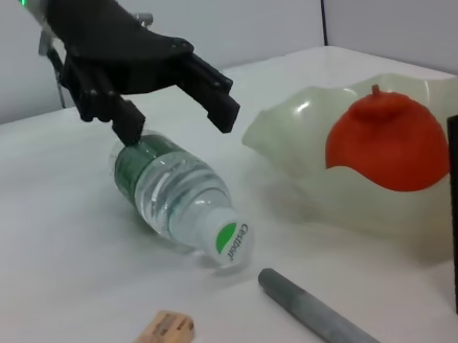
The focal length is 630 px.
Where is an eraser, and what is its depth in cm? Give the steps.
Pixel: (168, 334)
Endpoints: (141, 334), (195, 334)
Apparent span = 195 − 141 = 54 px
Actual span ≈ 2.9 cm
Distance from the camera = focal length × actual span / apparent span = 630 × 2.9 / 54 = 33.8 cm
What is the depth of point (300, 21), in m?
0.938
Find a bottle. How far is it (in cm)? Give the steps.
Pixel: (174, 189)
Endpoints: (154, 229), (212, 171)
Apparent span = √((212 − 154)² + (229 − 171)²) = 82 px
Actual span ≈ 5.7 cm
Distance from the camera = focal length × actual span / apparent span = 630 × 5.7 / 82 = 43.8 cm
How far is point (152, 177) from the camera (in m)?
0.447
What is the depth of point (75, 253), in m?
0.466
